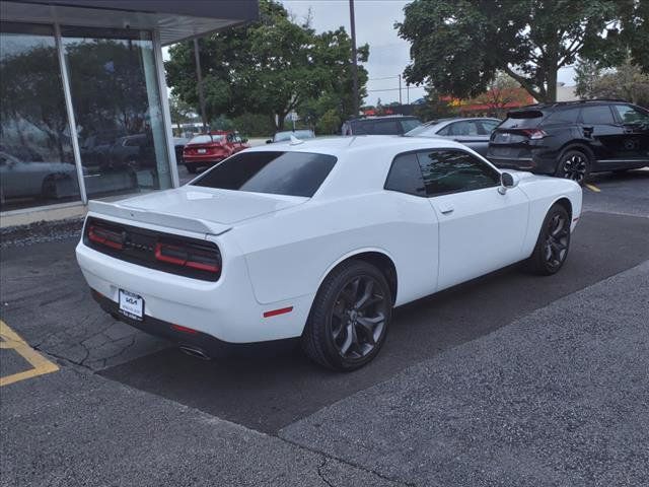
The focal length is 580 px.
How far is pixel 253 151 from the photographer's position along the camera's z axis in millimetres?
4898

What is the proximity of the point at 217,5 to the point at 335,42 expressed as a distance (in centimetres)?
2608

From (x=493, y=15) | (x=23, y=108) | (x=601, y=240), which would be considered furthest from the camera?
(x=493, y=15)

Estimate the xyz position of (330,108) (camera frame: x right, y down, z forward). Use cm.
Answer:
(42, -1021, 4372)

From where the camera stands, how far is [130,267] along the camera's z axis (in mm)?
3695

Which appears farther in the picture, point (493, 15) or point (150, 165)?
point (493, 15)

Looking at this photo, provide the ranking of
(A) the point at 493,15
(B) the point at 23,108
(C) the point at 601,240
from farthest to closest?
(A) the point at 493,15 > (B) the point at 23,108 > (C) the point at 601,240

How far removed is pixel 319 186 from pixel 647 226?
19.8ft

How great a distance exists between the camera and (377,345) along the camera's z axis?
158 inches

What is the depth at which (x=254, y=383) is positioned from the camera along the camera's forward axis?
3.82 metres

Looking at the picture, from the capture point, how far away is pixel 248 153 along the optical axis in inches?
193

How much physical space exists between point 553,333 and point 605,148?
8154 millimetres

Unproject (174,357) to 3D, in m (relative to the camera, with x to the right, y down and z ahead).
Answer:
(-1.12, 0.85, 4.33)

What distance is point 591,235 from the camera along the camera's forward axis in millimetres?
7602

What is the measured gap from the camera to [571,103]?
11219 millimetres

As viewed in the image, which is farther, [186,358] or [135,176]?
[135,176]

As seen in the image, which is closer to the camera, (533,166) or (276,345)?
(276,345)

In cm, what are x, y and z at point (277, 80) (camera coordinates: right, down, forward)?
(-255, -881, 3138)

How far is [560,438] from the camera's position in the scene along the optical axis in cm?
299

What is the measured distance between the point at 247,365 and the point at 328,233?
1.18 metres

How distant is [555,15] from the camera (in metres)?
18.4

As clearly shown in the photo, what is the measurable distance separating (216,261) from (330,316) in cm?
81

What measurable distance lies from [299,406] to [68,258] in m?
5.33
